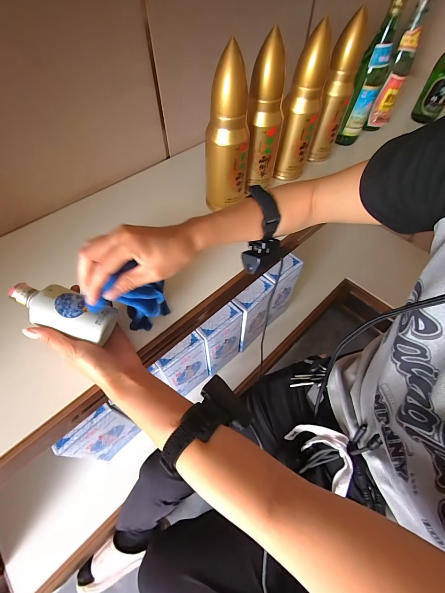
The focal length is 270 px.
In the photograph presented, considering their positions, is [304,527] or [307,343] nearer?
[304,527]

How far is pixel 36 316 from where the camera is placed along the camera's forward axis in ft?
1.03

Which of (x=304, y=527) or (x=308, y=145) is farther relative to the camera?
(x=308, y=145)

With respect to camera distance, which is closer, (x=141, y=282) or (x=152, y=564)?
(x=141, y=282)

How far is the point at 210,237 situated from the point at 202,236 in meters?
0.01

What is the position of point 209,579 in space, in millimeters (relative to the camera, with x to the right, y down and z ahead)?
(-20, 434, 411)

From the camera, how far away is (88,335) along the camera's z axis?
12.52 inches

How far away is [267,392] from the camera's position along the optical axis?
1.672 feet

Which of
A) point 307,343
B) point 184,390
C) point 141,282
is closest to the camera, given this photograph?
point 141,282

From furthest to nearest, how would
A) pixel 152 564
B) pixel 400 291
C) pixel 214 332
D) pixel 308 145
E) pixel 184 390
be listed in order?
pixel 400 291, pixel 184 390, pixel 214 332, pixel 308 145, pixel 152 564

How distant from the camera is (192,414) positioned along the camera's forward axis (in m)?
0.29

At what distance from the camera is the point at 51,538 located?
695 millimetres

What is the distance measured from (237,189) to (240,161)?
2.03 inches

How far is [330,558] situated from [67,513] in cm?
87.8

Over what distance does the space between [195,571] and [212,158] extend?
0.66 meters

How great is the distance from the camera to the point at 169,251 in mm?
293

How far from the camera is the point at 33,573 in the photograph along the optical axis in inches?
24.78

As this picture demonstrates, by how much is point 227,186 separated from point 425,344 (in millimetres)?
378

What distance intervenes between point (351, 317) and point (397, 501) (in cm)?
95.6

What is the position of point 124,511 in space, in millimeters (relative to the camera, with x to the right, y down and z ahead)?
(-228, 502, 627)

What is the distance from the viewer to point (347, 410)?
374mm

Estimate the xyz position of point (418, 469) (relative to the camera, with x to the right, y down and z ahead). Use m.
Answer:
(0.171, 0.151, 0.234)

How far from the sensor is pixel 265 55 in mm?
399
